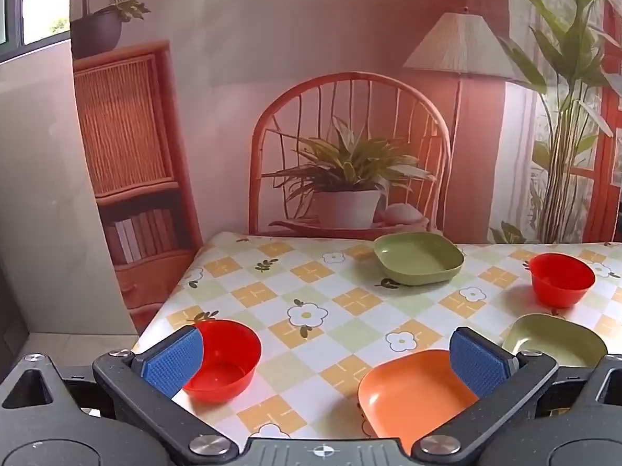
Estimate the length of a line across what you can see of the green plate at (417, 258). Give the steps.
Physical size ≈ 14.8 cm
Opposite edges: (379, 261), (463, 255)
Size in pixels = √((463 − 379)² + (261 − 255)²) = 84 px
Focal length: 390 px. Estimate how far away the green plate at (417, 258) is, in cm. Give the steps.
Depth = focal length × physical size ÷ size in pixels = 390 × 14.8 ÷ 84 = 68.7 cm
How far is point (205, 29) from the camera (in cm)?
61.1
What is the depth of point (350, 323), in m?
0.542
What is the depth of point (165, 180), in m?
0.757
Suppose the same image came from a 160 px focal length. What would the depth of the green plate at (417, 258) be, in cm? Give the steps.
Depth = focal length × physical size ÷ size in pixels = 160 × 14.8 ÷ 84 = 28.2 cm
